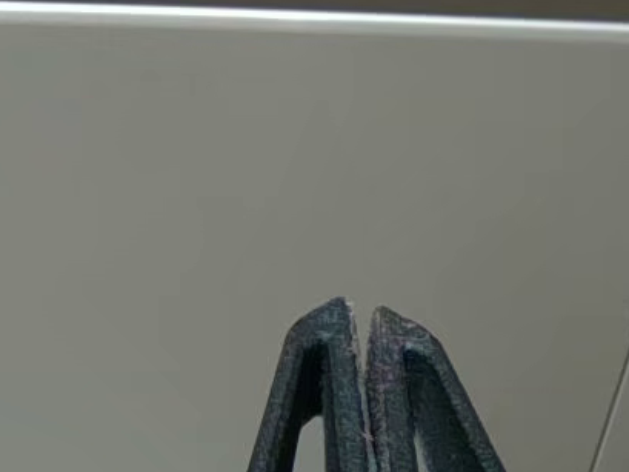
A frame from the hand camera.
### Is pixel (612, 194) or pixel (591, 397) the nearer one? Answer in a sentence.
Pixel (612, 194) is nearer the lens.

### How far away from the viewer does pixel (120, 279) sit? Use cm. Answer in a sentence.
Its depth is about 38.2 cm.

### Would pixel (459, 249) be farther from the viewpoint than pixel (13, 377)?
nope

